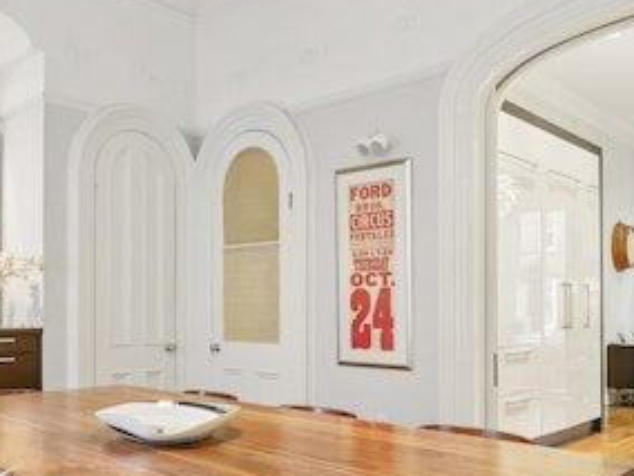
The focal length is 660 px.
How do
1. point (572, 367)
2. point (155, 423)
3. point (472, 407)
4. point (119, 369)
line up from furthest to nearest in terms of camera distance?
point (572, 367) > point (119, 369) > point (472, 407) > point (155, 423)

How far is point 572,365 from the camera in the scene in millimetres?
5787

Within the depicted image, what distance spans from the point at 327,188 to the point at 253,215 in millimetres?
620

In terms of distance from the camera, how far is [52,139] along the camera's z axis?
4.28 meters

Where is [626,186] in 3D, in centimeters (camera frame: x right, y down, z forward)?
(340, -53, 783)

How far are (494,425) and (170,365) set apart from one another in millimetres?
2315

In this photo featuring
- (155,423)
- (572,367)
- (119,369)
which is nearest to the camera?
(155,423)

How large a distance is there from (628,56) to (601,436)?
319 cm

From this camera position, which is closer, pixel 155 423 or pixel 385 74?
pixel 155 423

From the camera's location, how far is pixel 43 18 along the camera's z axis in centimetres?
433

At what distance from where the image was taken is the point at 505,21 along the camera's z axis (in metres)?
3.61

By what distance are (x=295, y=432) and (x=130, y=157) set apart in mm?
3166

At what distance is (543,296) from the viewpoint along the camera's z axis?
5373mm

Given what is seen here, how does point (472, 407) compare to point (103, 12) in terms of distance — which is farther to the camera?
point (103, 12)

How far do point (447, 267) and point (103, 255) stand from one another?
2288 millimetres

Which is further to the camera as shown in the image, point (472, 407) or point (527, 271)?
point (527, 271)

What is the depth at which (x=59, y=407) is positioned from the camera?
2407 mm

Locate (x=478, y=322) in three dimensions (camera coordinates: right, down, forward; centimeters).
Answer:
(86, 47, 365)

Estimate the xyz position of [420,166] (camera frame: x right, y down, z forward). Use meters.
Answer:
(0.57, -0.39, 3.90)

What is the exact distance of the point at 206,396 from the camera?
108 inches

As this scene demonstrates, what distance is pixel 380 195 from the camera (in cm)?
407

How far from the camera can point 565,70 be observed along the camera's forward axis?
593 cm

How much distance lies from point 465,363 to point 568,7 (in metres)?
1.82
